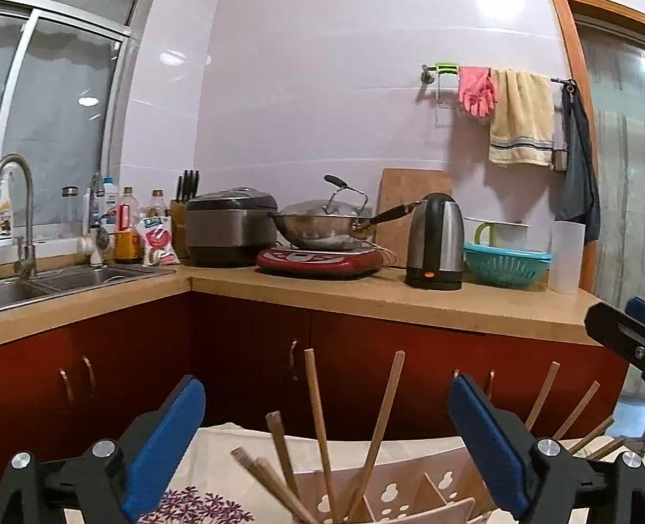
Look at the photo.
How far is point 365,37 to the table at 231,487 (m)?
Looks like 1.51 m.

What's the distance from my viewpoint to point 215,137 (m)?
Somewhere near 1.48 m.

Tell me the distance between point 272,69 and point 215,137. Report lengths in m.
About 0.43 m, straight-line.

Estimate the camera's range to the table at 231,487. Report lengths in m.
0.36 m, roughly.

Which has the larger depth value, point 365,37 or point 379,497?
I think point 365,37.

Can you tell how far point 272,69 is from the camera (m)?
Depth: 1.34 m.

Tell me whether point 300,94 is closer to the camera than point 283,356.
Nope.

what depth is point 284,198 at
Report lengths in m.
I'd estimate 1.36 m.

